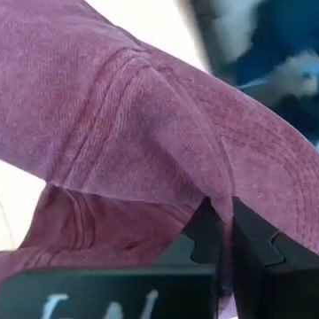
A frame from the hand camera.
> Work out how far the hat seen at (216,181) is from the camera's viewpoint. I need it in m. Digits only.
0.095
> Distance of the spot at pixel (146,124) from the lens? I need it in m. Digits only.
0.108
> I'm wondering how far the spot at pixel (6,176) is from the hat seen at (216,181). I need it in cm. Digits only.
20.1
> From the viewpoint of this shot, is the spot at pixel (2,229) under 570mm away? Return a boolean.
True
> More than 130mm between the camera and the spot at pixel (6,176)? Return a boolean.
True
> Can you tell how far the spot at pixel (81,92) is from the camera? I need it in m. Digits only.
0.111
